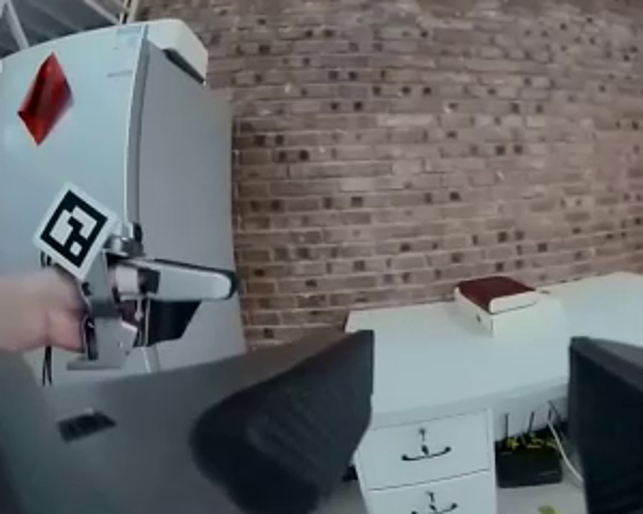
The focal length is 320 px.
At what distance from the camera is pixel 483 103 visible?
1.02 metres

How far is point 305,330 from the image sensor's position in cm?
129.3

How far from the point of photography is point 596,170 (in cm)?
97.5

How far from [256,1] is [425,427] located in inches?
59.99

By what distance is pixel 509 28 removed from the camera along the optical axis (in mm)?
937

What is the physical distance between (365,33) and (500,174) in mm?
773

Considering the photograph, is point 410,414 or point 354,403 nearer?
point 354,403

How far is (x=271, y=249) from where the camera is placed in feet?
4.13

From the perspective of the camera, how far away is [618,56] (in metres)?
0.84

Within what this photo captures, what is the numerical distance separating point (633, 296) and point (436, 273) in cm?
74.2

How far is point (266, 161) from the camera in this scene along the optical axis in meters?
1.20

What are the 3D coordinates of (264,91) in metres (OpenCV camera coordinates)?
(-0.245, -0.592, 1.161)

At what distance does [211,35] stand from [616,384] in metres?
1.51

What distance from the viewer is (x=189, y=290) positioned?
0.32 metres

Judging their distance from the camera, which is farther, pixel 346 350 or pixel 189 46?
pixel 189 46

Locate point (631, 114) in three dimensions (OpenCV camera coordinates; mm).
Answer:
(1347, -600, 884)

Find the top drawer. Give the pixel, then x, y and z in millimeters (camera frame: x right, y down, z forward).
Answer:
(421, 444), at (192, 441, 712)
